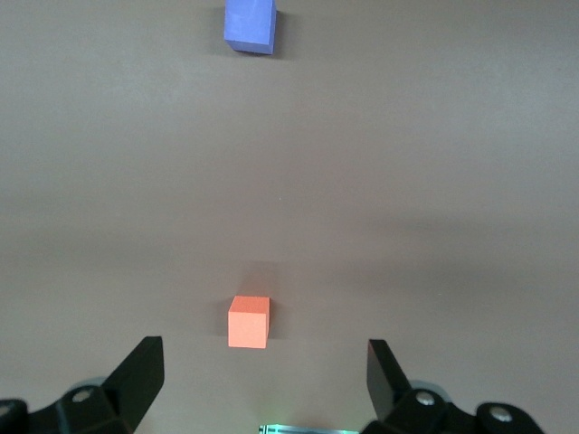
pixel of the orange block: (249, 322)
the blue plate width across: Not in frame
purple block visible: 1
